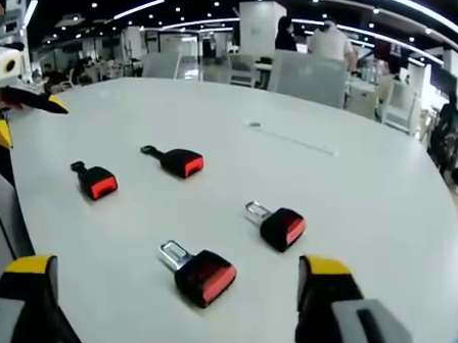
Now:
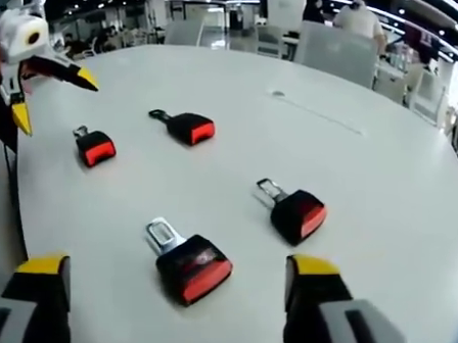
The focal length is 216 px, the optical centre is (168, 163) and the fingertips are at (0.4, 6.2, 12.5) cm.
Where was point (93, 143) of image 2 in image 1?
[97, 178]
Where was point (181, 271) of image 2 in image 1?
[197, 280]
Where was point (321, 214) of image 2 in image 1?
[301, 226]
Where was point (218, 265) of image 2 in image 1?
[226, 272]
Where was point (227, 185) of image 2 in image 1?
[220, 209]
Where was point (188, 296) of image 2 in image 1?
[205, 299]
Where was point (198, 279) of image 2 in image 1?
[211, 284]
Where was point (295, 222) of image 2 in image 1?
[281, 233]
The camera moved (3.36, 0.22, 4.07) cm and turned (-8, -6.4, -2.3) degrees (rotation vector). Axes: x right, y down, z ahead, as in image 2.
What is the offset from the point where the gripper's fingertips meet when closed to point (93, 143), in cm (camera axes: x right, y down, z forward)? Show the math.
Match in image 1: (97, 178)
Lens distortion: small
Without the rotation = (97, 178) rotated by (8, 6.4, 2.3) degrees = (123, 145)
Shift in x = 123 − 93 = 30 px
Pixels from centre = 123 − 168 = -45 px
Depth = (focal length × move right − pixels from centre × move ahead) / shift = (216 × 3.36 − (-45) × 4.07) / 30 = (725.76 − (-183.15)) / 30 = 908.91 / 30 = 30.3 cm
Right of the camera ≈ -10.9 cm
Down from the camera ≈ -2.9 cm
Offset = (right, down, depth) − fingertips = (-10.9, -2.9, 30.3) − (0.4, 6.2, 12.5) = (-11.3, -9.1, 17.8) cm
Would closing now pinch that exact spot? no
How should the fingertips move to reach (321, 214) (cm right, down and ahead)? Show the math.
Match in image 1: (301, 226)
Lens distortion: too large to triangulate
Estimated depth ≈ 16.7 cm
Right of the camera ≈ 14.9 cm
Down from the camera ≈ 5.0 cm
Offset = (right, down, depth) − fingertips = (14.9, 5.0, 16.7) − (0.4, 6.2, 12.5) = (14.5, -1.2, 4.2) cm
Would closing now pinch that exact spot? no
